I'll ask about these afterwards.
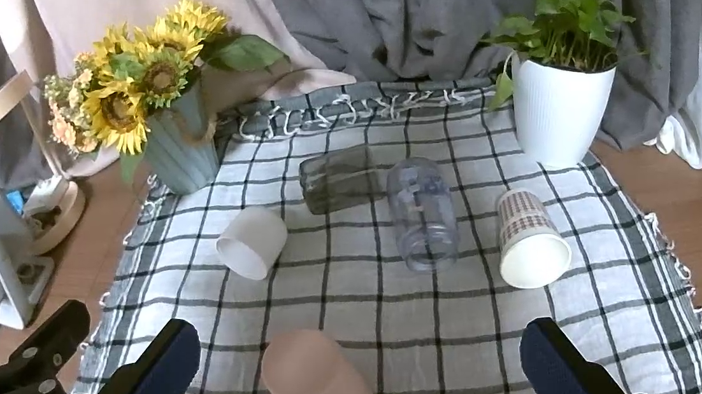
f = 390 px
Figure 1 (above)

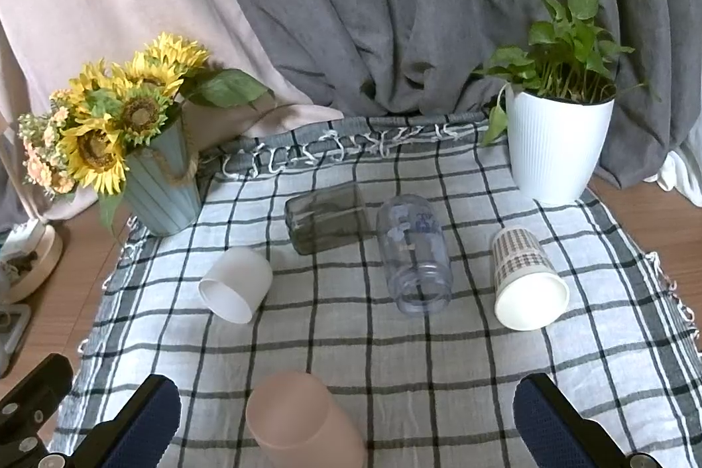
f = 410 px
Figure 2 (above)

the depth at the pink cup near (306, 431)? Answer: 23.8 cm.
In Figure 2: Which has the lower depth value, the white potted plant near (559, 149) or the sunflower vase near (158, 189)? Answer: The white potted plant.
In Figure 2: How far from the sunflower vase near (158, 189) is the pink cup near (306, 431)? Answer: 41.1 cm.
